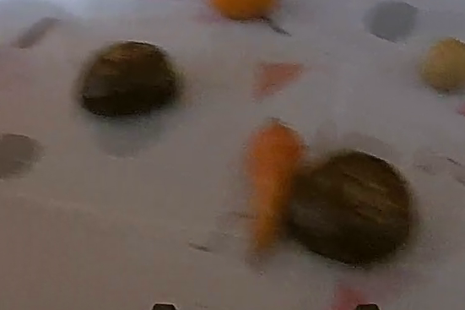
An arm moving in from the image's left side grabs the first object it reaches horizontally. Which is it, the dark round fruit at (352, 213) or the carrot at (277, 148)? the carrot
Suppose the dark round fruit at (352, 213) leans over sideways onto the carrot. Which side of the dark round fruit at (352, 213) should be propped, right or left, camera's view? left
